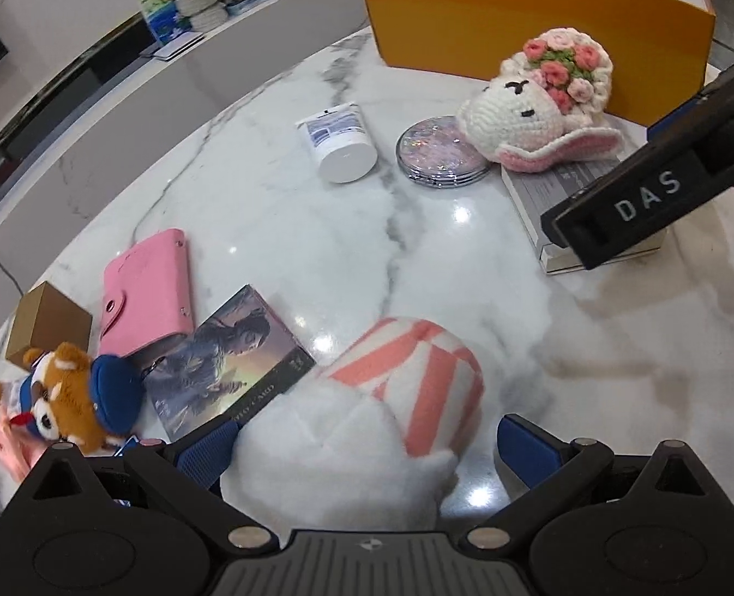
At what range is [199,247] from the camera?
0.933 feet

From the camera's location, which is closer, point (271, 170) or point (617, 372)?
point (617, 372)

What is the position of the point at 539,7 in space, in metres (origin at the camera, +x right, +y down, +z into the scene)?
(0.122, -0.213, 0.219)

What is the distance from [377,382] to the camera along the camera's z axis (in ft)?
0.406

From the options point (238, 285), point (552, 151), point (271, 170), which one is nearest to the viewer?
point (552, 151)

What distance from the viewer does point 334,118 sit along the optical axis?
305 mm

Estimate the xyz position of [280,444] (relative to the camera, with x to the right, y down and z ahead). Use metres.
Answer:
(-0.027, 0.044, 0.117)

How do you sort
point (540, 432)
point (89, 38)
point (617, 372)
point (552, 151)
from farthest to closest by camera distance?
point (89, 38), point (552, 151), point (617, 372), point (540, 432)

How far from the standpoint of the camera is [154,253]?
0.268 metres

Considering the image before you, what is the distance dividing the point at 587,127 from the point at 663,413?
0.510 feet

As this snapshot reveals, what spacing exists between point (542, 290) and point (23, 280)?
138.4 cm

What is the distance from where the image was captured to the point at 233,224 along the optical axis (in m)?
0.287

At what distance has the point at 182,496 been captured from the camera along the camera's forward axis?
69 millimetres

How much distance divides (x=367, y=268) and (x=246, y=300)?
70 millimetres

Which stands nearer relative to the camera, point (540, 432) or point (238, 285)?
point (540, 432)

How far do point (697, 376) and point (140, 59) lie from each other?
1637 millimetres

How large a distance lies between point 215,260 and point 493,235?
18.5 cm

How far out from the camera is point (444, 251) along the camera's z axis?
0.735ft

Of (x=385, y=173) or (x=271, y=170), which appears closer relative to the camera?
(x=385, y=173)

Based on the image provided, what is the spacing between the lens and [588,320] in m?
0.181

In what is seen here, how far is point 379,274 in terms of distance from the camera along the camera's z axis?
0.746 ft

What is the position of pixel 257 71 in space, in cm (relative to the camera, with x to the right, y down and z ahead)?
(-35.4, -74.3, 114.5)

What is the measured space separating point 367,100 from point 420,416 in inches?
11.86
